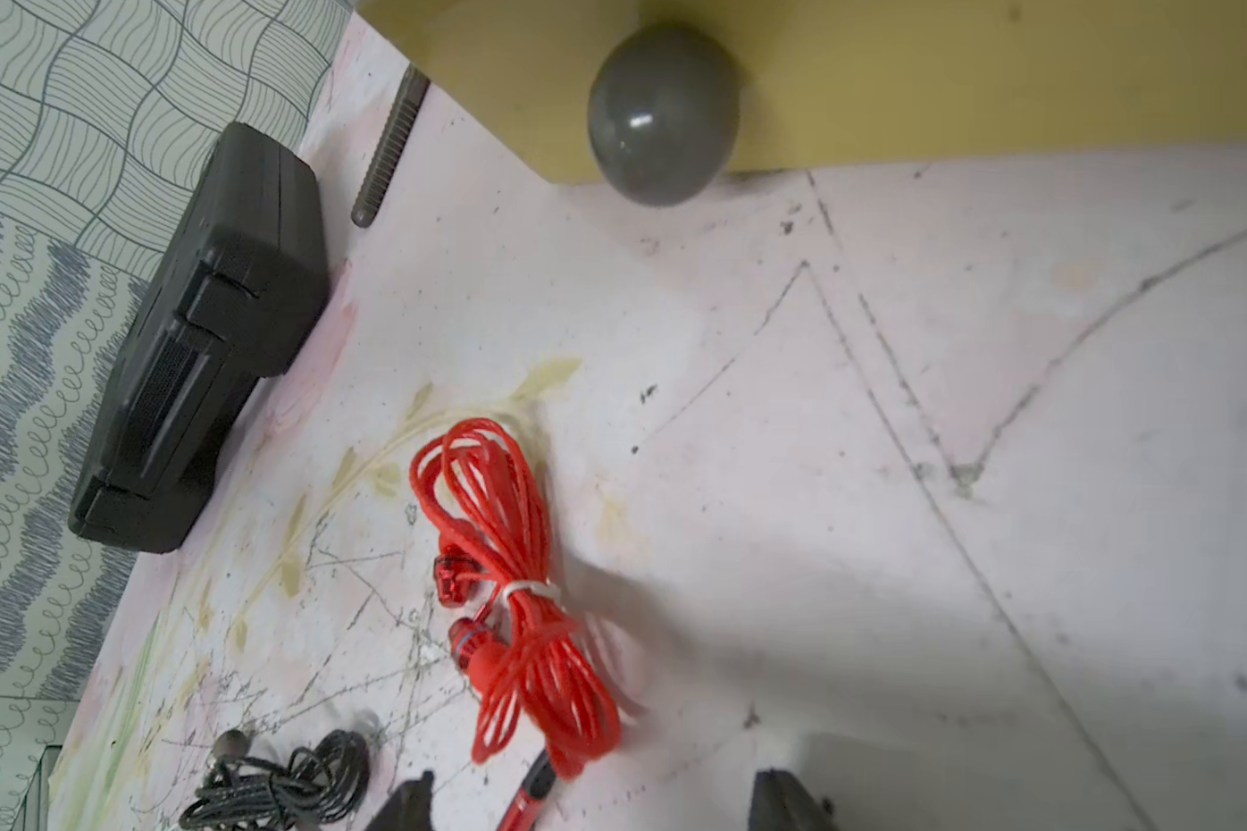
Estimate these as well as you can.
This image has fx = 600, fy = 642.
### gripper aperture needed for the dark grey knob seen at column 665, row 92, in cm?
2.8 cm

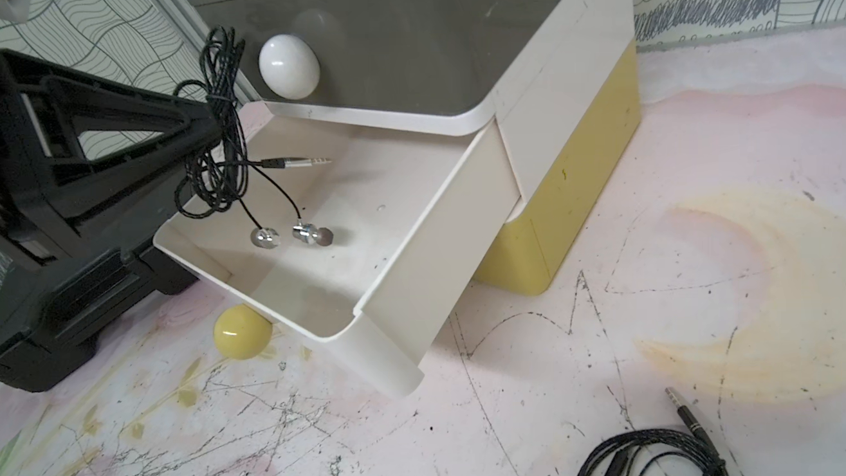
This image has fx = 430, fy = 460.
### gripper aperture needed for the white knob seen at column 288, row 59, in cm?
2.8 cm

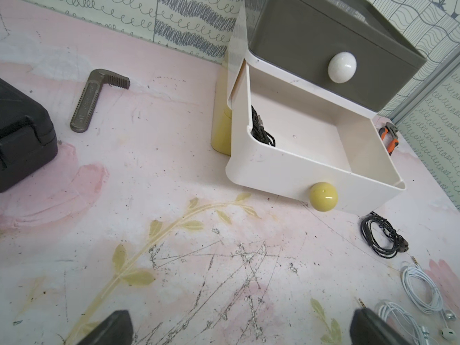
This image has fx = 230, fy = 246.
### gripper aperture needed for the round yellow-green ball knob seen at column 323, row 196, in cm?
2.7 cm

